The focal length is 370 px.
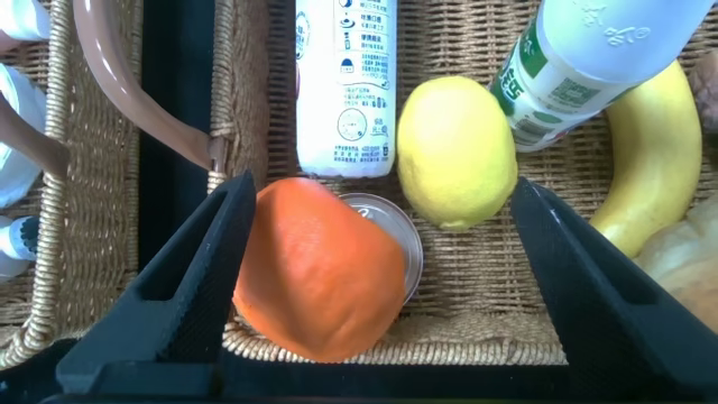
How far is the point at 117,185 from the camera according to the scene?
22.1 centimetres

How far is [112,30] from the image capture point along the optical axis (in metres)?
0.121

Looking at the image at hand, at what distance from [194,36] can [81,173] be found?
0.393 feet

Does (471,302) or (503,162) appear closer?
(503,162)

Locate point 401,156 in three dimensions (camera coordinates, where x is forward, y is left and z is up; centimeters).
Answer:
(18.5, -2.3, 2.5)

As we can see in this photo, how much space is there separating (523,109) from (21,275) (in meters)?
0.318

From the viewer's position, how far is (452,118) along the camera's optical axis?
0.174m

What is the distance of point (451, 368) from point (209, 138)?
18.8 cm

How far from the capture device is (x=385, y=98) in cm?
17.0

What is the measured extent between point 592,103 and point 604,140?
9.8cm

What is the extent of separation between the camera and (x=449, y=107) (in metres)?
0.175

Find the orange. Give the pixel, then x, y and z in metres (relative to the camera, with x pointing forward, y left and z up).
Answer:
[320, 269], at (0.116, 0.011, -0.020)

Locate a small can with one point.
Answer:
[393, 219]

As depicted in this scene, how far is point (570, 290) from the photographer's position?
0.305ft

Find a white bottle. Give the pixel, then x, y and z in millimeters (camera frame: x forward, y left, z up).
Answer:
(346, 84), at (162, 4, 54)

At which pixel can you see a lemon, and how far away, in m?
(454,152), 0.173 m

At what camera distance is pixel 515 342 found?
0.159m

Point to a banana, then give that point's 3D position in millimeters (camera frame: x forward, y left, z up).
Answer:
(645, 168), at (191, -154, 20)

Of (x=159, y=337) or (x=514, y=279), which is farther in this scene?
(x=514, y=279)

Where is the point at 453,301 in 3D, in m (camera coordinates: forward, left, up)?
(0.218, -0.058, -0.057)

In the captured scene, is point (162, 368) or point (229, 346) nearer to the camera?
point (162, 368)

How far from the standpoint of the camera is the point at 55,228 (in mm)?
174
